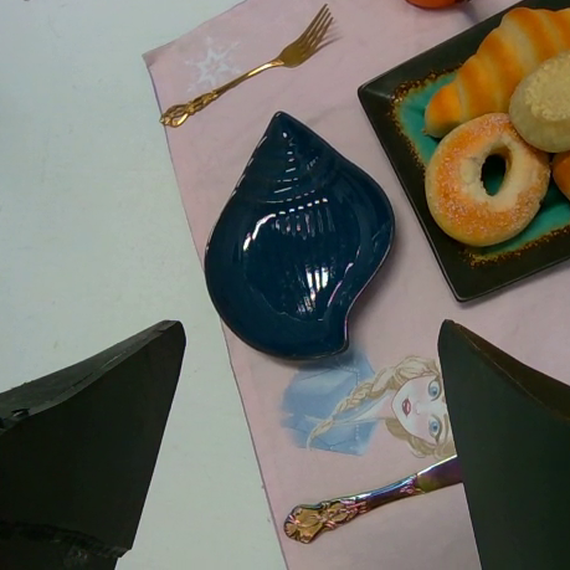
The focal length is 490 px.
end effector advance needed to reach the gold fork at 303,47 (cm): 38.9
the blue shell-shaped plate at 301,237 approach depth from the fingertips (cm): 19.4
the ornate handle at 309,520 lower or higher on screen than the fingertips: lower
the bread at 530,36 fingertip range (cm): 30.4
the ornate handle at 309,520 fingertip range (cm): 27.1
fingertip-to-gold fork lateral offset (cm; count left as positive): +2.3
